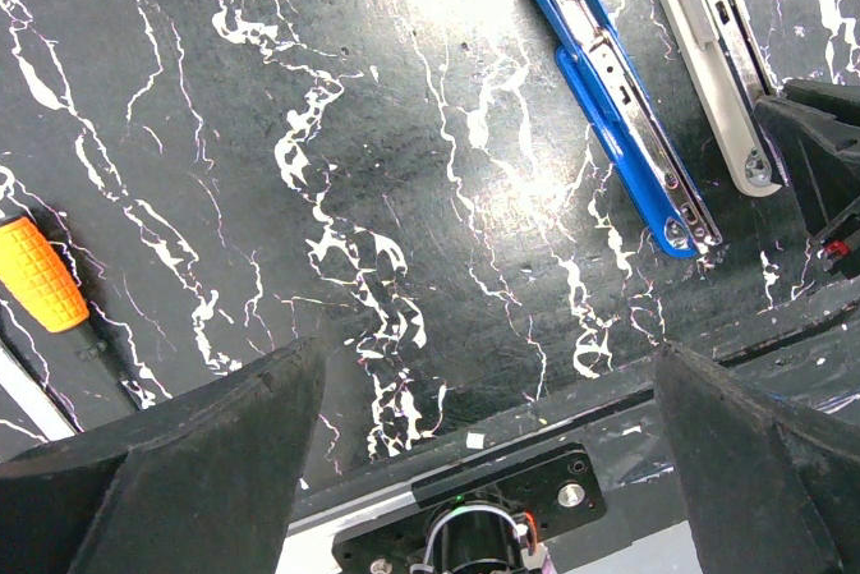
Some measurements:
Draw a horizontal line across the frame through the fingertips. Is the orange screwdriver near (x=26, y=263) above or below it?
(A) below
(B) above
(B)
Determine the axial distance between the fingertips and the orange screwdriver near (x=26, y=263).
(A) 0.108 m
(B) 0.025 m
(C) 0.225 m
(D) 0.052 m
(A)
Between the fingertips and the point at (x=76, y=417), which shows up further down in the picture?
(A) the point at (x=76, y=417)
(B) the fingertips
(A)
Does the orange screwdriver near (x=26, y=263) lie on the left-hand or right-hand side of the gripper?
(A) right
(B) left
(B)
